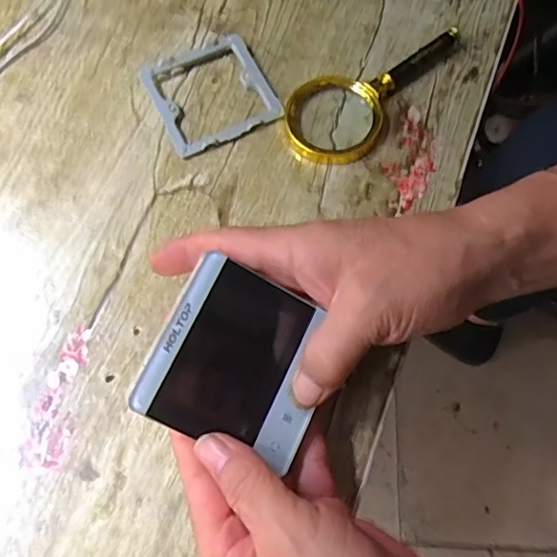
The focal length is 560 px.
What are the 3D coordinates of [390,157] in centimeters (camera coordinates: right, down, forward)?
(7.9, -8.5, 39.4)

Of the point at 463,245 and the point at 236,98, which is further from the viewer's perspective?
the point at 236,98

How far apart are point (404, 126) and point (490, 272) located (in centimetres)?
17.6

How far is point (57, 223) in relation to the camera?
0.379 meters

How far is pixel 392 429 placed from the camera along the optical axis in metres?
0.777

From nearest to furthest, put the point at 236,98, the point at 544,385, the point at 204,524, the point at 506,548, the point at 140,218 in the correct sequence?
the point at 204,524, the point at 140,218, the point at 236,98, the point at 506,548, the point at 544,385

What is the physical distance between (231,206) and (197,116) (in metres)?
0.080

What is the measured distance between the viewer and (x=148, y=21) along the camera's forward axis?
1.483 ft

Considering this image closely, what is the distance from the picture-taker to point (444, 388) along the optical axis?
0.794 m

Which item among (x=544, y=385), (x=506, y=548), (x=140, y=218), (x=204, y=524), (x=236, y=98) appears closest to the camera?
(x=204, y=524)

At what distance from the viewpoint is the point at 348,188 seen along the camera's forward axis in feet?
1.285

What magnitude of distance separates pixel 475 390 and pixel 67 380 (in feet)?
2.049

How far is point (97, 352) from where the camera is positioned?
0.345 m

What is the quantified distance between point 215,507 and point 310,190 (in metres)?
0.222

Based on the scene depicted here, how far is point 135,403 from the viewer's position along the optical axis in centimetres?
25.8

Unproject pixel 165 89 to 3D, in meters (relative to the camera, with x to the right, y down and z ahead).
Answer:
(-0.085, -0.143, 0.419)

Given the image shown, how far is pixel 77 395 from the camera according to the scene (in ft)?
1.102

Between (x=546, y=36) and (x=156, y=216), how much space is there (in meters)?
0.689

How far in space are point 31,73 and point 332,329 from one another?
33.3cm

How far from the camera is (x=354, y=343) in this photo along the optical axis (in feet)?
0.821

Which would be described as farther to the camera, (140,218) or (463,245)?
(140,218)

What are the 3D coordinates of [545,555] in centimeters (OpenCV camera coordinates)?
(35.4, 36.8, 74.1)
